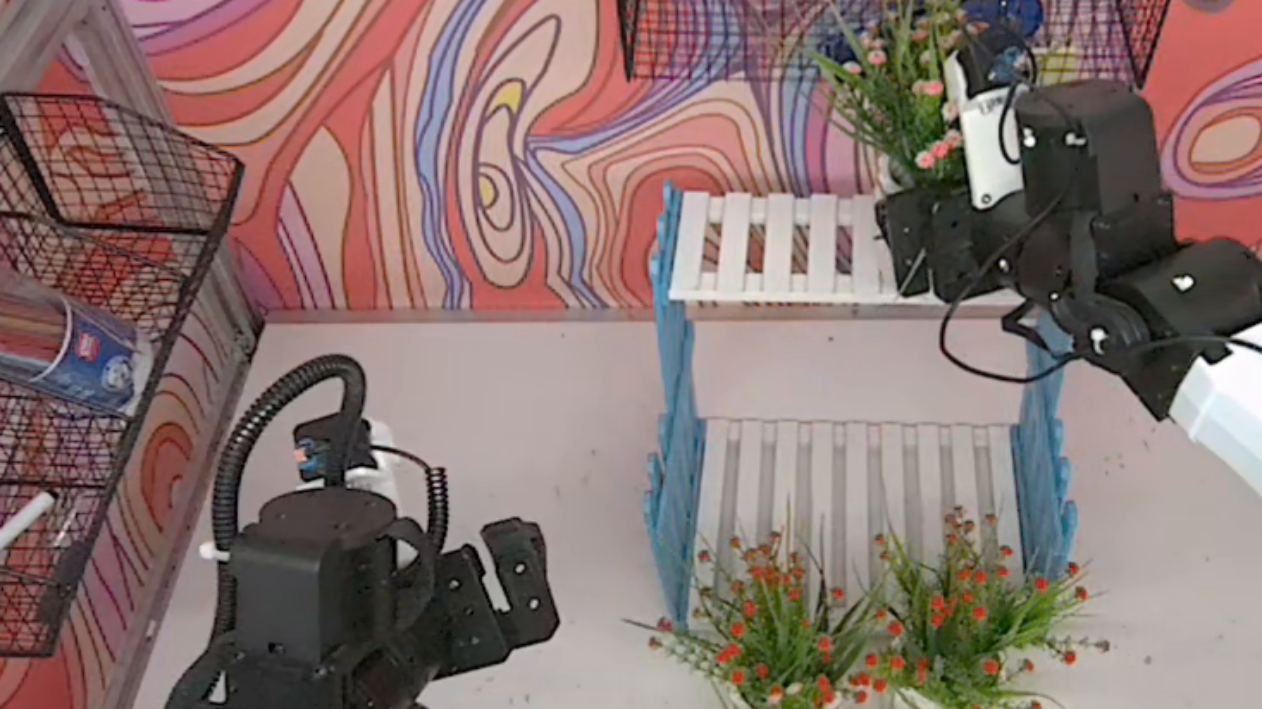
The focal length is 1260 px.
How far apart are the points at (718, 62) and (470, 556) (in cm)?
57.6
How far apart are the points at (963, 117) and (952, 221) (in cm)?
5.9
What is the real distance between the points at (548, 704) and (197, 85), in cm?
59.7
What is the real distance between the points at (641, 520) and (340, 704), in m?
0.38
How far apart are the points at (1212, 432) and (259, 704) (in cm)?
43.6
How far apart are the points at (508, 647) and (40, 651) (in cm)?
27.6
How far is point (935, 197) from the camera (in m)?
0.72
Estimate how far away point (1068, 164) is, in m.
0.62
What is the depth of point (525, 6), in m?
1.02
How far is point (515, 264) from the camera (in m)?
1.22
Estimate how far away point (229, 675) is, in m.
0.53
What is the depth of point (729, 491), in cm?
107.0
